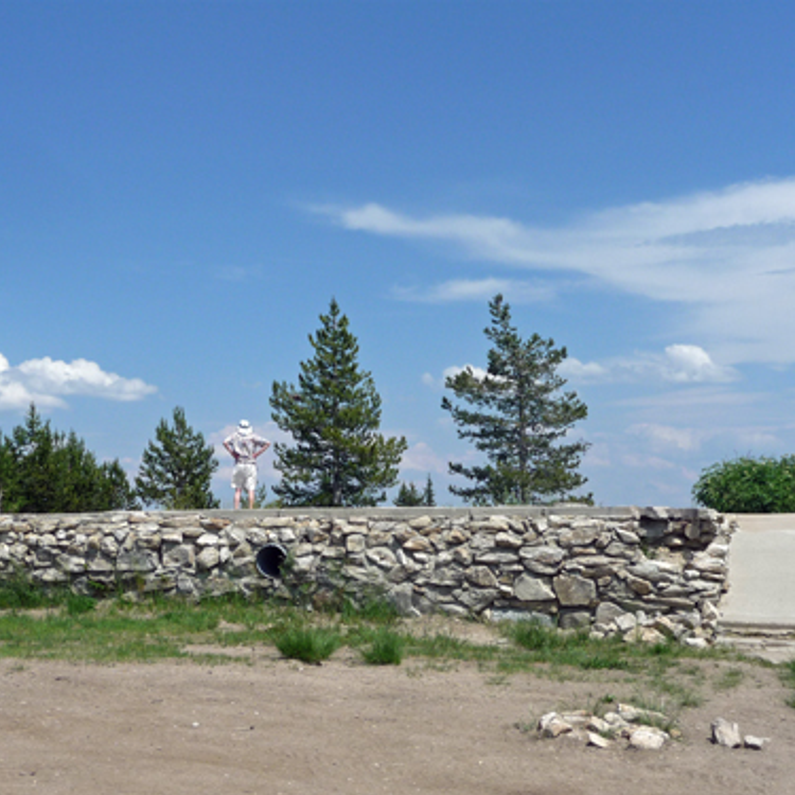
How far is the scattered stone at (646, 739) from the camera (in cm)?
631.1
